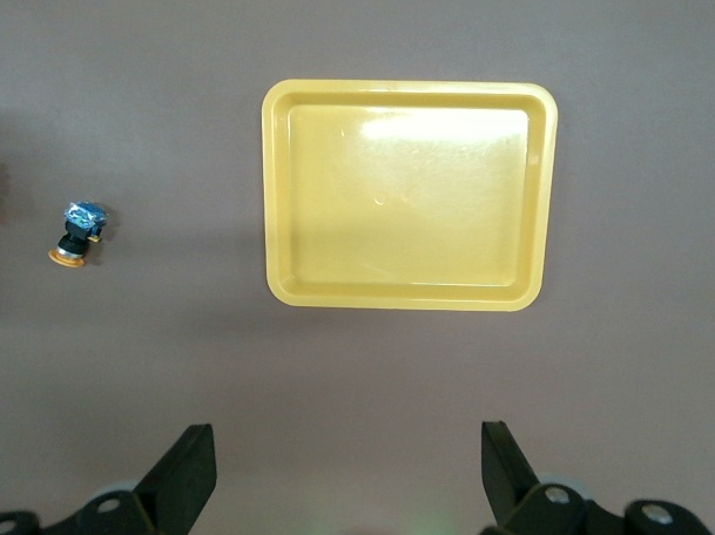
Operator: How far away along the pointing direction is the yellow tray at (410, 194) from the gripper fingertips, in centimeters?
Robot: 40.0 cm
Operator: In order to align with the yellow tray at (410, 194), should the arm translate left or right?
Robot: right
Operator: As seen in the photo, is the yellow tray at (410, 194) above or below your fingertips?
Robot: above
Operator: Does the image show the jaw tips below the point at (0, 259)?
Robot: yes
